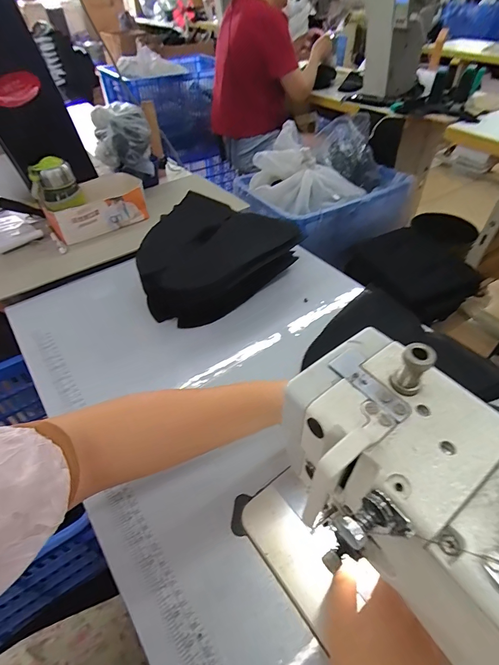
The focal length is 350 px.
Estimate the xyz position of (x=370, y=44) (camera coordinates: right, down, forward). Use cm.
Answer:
(51.9, -123.2, 148.5)

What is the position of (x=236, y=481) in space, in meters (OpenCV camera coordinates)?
(-0.015, 0.173, 0.404)

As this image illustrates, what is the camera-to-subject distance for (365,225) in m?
1.298

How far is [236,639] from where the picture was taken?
0.307m

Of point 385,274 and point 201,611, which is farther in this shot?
point 385,274

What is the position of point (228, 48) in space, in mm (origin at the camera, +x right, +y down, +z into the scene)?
(-86, -1164, 1424)

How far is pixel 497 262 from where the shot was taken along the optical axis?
4.696ft

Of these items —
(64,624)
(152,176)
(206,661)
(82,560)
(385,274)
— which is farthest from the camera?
(385,274)

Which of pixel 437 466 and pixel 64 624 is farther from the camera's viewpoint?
pixel 64 624

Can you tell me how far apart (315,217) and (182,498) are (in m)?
0.998

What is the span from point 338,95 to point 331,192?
0.864 m

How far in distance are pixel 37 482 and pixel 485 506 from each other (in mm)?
287

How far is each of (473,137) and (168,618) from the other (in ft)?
4.924

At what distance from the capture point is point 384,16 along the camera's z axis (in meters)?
1.369

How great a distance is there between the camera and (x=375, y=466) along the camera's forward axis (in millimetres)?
184

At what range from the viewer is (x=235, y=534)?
363 millimetres

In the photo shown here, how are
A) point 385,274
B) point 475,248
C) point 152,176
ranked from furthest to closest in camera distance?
1. point 475,248
2. point 385,274
3. point 152,176

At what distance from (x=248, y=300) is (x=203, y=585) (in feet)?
1.330

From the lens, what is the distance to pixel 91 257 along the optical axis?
0.716m

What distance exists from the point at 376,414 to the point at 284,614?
9.59 inches

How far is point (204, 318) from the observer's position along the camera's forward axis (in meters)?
0.581

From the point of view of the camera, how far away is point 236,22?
1416 millimetres

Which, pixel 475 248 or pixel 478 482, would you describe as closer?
pixel 478 482
